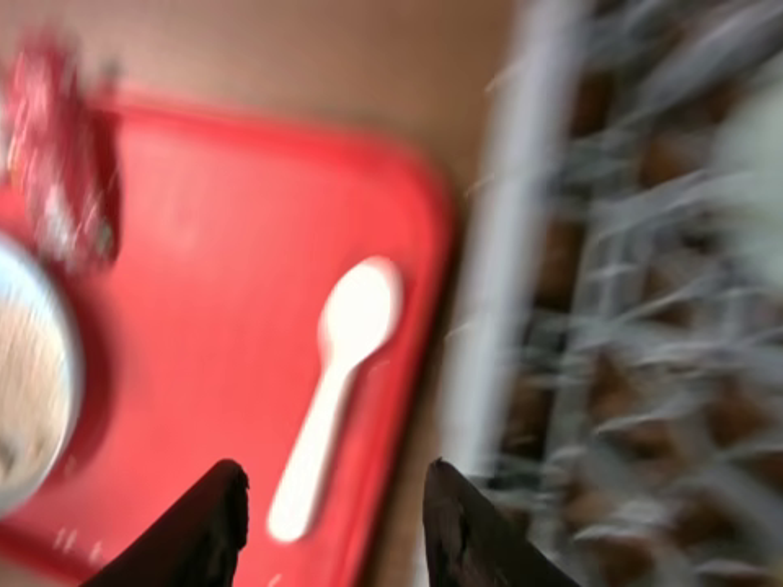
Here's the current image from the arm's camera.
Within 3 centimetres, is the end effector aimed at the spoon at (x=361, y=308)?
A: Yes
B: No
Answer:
B
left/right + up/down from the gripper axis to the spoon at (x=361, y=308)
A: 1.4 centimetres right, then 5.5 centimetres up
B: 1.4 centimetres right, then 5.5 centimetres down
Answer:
B
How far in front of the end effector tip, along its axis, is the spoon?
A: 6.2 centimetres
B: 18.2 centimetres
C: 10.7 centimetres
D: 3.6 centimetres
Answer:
B
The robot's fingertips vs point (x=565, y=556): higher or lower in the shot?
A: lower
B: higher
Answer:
B
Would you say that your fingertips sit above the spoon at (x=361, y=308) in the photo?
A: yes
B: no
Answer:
B
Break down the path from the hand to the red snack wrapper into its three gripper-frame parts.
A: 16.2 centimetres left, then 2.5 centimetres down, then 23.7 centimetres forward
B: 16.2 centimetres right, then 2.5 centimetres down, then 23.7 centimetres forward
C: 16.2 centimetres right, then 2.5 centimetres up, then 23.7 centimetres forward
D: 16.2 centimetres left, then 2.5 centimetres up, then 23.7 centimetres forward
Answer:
D
